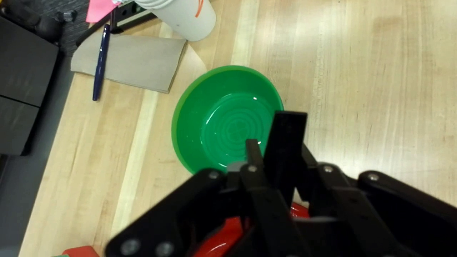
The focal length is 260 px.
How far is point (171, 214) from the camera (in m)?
0.093
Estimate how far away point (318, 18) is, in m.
0.310
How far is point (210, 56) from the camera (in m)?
0.362
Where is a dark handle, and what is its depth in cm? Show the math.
Position in the image: (99, 64)
Endpoints: (95, 100), (106, 24)
Size in the image = √((106 - 95)² + (100 - 24)²) = 77 px
Actual size ≈ 13.6 cm
Depth = focal length × actual size / size in the image = 260 × 13.6 / 77 = 45.9 cm
